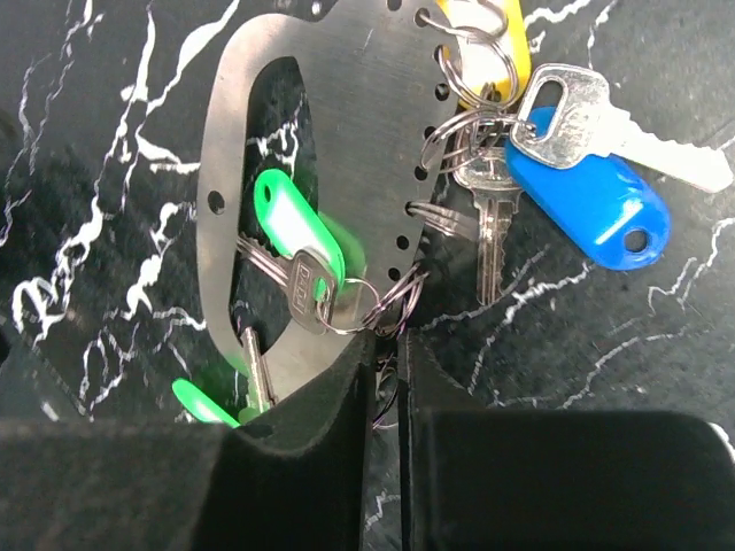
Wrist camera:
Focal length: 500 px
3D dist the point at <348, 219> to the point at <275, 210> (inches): 1.0
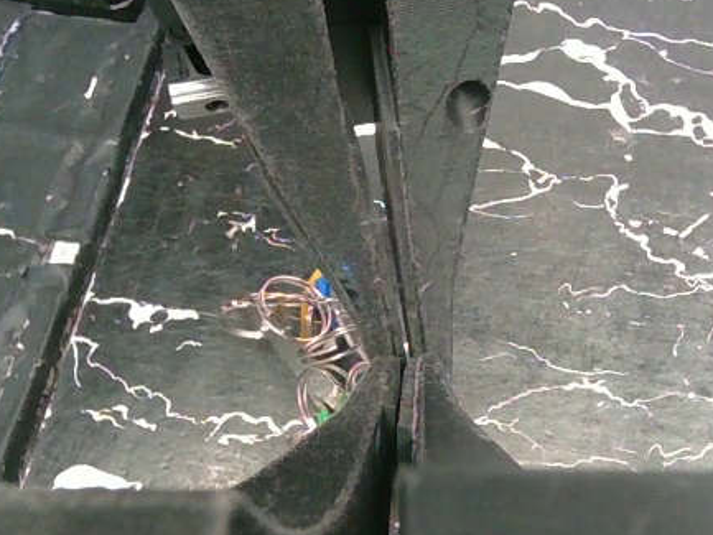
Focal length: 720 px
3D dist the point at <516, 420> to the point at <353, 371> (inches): 2.5
